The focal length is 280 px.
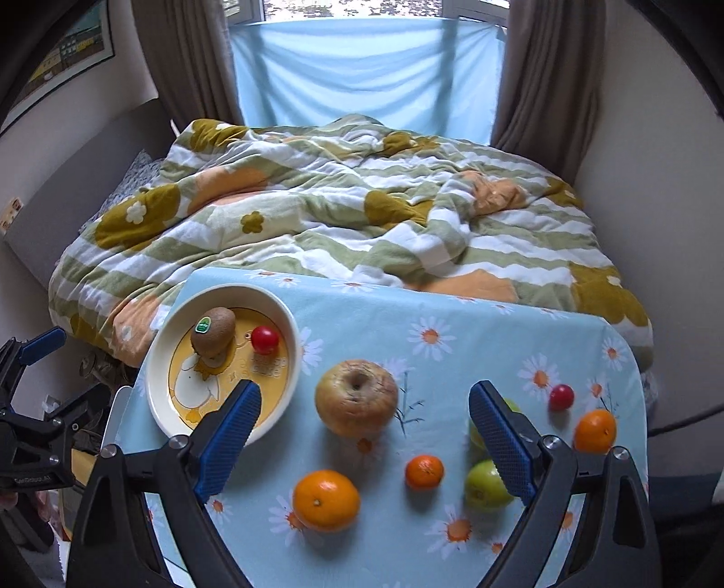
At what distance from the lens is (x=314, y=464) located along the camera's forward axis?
237 millimetres

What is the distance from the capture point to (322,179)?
2.512ft

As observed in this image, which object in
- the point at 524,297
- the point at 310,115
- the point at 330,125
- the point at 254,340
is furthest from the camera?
the point at 310,115

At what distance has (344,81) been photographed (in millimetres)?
1012

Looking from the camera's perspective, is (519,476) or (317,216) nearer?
(519,476)

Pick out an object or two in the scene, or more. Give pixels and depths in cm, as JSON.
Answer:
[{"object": "mandarin", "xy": [326, 499], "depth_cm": 18.1}, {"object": "apple", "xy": [356, 397], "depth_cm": 21.4}]

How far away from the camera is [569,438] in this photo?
0.750 feet

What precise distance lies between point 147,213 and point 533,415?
1.031 meters

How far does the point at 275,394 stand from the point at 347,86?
140.2 centimetres

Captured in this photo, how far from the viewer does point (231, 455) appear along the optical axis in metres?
0.082

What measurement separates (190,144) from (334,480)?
1.142 meters

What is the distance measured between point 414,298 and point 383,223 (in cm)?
38.2

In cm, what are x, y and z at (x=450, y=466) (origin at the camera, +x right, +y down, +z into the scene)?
(8.6, 15.3, 23.1)

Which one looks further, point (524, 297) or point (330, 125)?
point (330, 125)

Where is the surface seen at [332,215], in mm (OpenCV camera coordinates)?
(-75, -241, 681)

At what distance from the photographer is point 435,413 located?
262mm

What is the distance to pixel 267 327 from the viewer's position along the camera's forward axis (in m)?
0.289

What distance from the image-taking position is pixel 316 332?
0.317 meters
